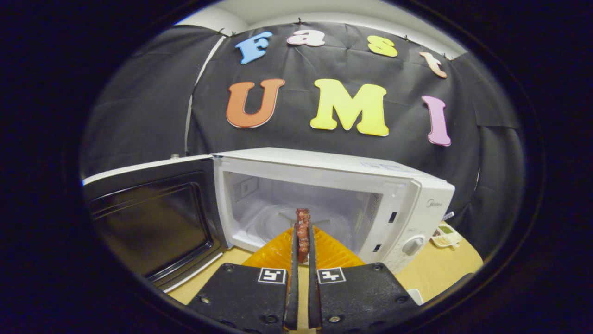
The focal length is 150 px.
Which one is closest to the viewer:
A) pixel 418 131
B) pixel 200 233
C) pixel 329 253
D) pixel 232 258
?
pixel 329 253

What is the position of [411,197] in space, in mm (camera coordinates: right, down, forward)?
(160, 45, 163)

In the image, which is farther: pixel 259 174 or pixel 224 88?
pixel 224 88

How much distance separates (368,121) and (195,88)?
0.982 meters

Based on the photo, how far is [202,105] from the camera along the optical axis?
2.033 ft

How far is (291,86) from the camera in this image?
0.595 m

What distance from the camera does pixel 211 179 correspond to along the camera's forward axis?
0.812 ft

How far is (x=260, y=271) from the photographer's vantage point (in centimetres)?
6.2

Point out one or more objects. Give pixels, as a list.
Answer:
- white box-shaped microwave oven (324, 185)
- dark-windowed microwave door (148, 217)

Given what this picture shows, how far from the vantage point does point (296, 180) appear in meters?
0.219

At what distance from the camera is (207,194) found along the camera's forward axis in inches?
9.38

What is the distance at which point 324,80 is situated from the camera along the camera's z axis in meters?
0.572

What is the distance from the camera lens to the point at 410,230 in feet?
0.519

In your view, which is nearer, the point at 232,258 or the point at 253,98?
the point at 232,258

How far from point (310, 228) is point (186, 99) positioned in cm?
99.0

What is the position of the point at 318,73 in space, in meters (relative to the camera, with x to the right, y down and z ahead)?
(0.092, -0.538, 0.570)

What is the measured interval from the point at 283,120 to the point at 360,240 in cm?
59.7

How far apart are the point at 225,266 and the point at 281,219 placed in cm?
35.7
